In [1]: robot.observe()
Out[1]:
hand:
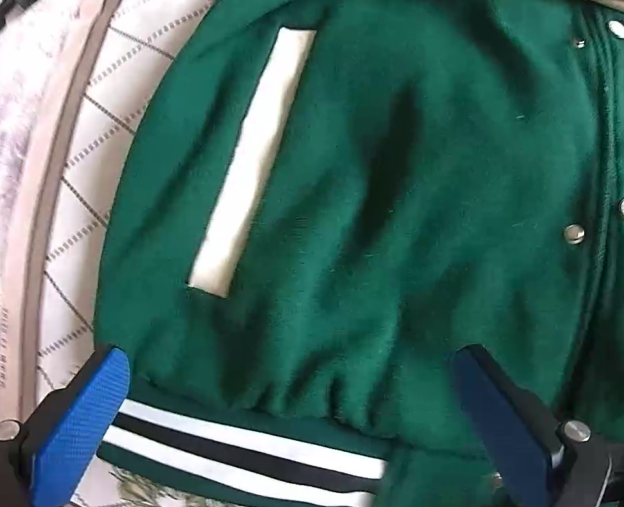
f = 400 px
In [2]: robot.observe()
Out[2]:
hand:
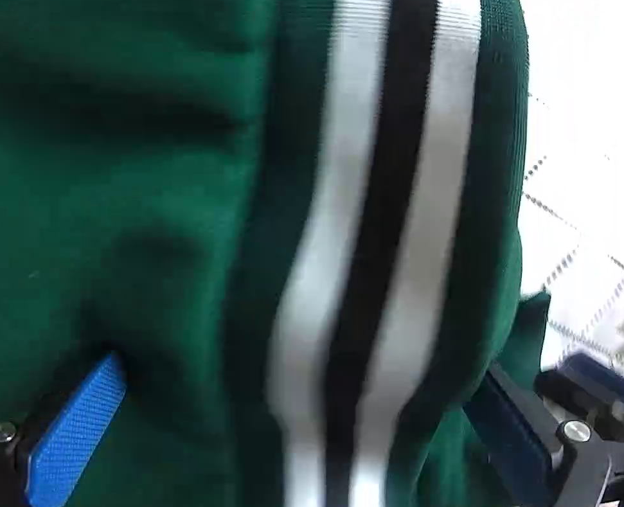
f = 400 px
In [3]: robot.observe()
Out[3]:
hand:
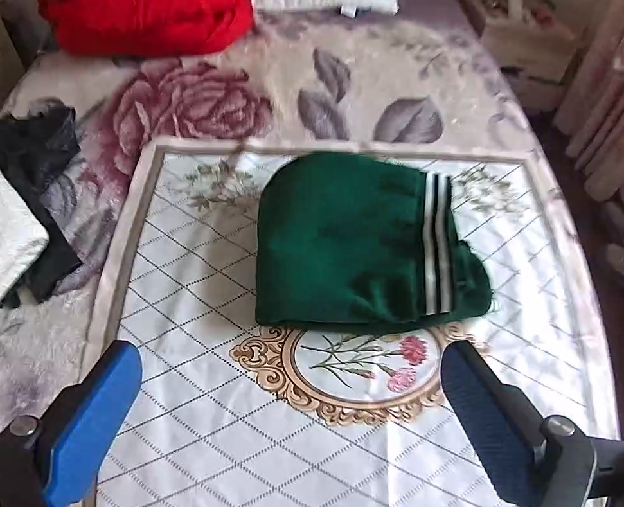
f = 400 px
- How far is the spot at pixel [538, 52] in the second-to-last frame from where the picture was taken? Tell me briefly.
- Roughly 178 millimetres from the viewpoint.
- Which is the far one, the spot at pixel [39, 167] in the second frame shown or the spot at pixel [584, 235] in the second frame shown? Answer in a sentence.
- That would be the spot at pixel [584, 235] in the second frame shown.
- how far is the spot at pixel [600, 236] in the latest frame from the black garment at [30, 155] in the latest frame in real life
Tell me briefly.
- Best guess: 1829 millimetres.
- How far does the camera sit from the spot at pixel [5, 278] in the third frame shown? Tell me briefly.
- 535 millimetres from the camera.
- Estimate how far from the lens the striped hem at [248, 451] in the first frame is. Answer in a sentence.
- It's about 168 millimetres away.
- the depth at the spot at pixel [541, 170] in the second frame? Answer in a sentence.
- The camera is 184 millimetres from the spot at pixel [541, 170] in the second frame.
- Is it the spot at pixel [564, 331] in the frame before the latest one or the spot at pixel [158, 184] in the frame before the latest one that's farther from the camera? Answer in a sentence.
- The spot at pixel [564, 331] in the frame before the latest one lies farther out.
